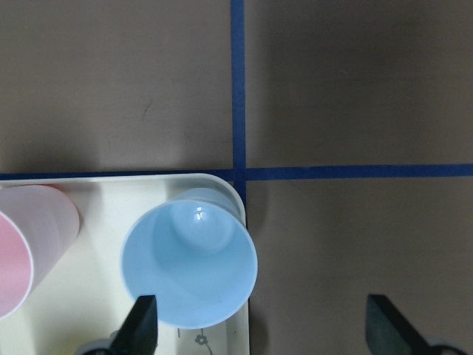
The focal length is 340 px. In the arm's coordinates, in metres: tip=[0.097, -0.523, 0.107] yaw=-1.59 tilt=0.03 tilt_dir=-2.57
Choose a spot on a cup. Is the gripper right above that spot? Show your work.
Cup: at (189, 253)
Where the gripper would land: (259, 270)
Offset right in the image ≈ -0.050 m
Offset up in the image ≈ -0.015 m (measured in the arm's xy plane; from this camera angle, the point appears above the landing spot)
Image right, in the arm's axes = (cos(yaw), sin(yaw)) = (cos(-1.59), sin(-1.59)) = (-0.019, -1.000)
Image up, in the arm's axes = (-sin(yaw), cos(yaw)) = (1.000, -0.019)
Move = offset right × image right + offset up × image up = -0.050 × (-0.019, -1.000) + (-0.015) × (1.000, -0.019) = (-0.014, 0.050) m
Goal = tip + move = (0.097, -0.523) + (-0.014, 0.050) = (0.083, -0.473) m
Length of the move = √((-0.014)² + 0.050²) = 0.052 m
Lined up (within 0.02 m)? 0.052 ≥ 0.02, so no
